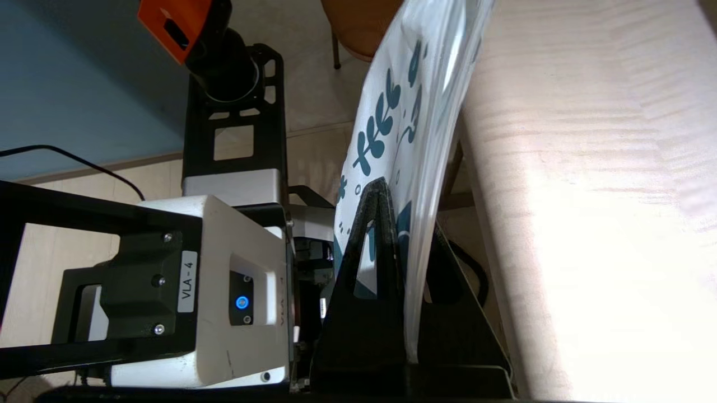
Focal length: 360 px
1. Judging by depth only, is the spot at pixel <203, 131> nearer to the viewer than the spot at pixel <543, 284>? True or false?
false
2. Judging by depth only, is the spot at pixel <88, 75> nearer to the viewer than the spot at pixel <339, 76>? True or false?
true
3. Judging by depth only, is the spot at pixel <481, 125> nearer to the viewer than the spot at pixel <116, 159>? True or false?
true
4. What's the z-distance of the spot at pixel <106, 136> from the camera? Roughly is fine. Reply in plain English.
Seen from the camera, the spot at pixel <106, 136> lies at a depth of 115 centimeters.
